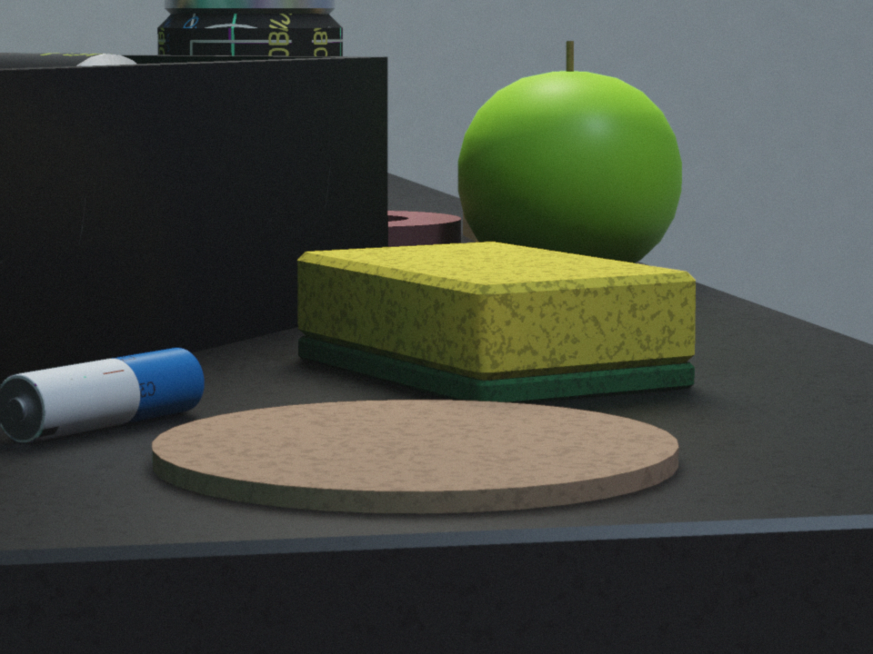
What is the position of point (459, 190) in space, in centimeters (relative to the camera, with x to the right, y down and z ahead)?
(0.8, -4.5, 80.7)

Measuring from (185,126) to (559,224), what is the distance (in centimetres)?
18.5

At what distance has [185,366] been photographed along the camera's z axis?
0.534 meters

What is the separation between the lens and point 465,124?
3670mm

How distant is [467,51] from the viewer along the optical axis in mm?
3658

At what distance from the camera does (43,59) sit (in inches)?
25.75

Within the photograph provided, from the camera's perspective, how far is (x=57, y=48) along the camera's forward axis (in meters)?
3.312

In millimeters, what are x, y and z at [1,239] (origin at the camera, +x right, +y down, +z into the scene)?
(-99, -20, 557)

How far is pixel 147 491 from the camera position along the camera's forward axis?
0.452 m

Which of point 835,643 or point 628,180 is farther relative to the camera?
point 628,180

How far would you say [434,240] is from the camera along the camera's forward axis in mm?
808

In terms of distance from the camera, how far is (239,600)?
40.9 cm

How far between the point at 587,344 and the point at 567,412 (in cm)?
4.6

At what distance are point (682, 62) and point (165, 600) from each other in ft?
11.560

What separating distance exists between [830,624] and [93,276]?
0.762ft

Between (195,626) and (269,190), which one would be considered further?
(269,190)

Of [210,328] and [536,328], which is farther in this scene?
[210,328]
